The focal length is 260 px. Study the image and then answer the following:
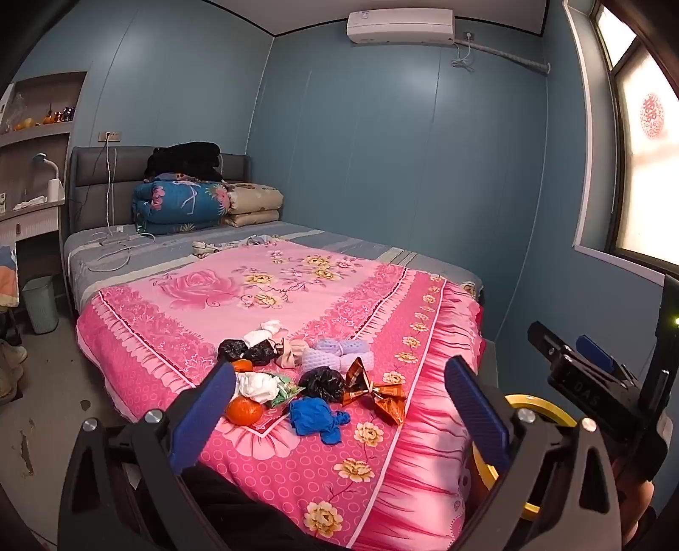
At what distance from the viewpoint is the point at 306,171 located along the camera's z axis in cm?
214.5

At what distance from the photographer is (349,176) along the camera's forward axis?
6.485ft

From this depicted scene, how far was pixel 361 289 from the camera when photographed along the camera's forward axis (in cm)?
95.4

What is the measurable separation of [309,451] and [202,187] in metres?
1.687

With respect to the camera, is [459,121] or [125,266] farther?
[459,121]

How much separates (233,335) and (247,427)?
287mm

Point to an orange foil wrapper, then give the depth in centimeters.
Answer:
[374,388], 42.9 centimeters

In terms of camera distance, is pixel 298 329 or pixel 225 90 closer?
pixel 298 329

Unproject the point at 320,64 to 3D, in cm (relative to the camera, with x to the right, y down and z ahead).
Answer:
(-18.1, -212.1, 178.3)

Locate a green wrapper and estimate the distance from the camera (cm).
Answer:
(284, 392), 40.7 cm

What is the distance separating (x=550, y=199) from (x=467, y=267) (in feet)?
2.601

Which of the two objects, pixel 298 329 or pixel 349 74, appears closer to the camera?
pixel 298 329

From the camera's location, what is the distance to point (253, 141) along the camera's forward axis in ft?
7.681

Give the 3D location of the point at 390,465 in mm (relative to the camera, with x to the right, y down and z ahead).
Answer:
(76, 264, 319)

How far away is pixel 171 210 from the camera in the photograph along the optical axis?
1.278m

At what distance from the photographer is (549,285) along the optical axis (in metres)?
0.944

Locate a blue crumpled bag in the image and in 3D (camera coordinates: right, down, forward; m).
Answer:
(316, 418), at (-0.034, 0.197, 0.360)

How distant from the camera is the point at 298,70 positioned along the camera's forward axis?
1894 millimetres

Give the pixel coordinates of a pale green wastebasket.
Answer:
(40, 303)

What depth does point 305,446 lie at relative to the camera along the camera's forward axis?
0.329 metres

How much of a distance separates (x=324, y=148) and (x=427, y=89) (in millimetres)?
1013

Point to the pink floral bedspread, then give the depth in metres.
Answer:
(263, 297), 0.816 metres
